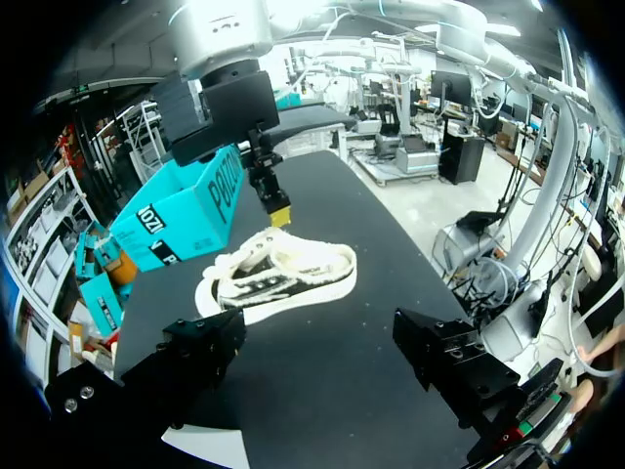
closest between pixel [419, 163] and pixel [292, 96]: pixel [419, 163]
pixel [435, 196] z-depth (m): 1.7
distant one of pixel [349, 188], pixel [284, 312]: pixel [349, 188]
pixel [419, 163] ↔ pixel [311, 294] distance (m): 2.0
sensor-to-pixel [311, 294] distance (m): 0.3
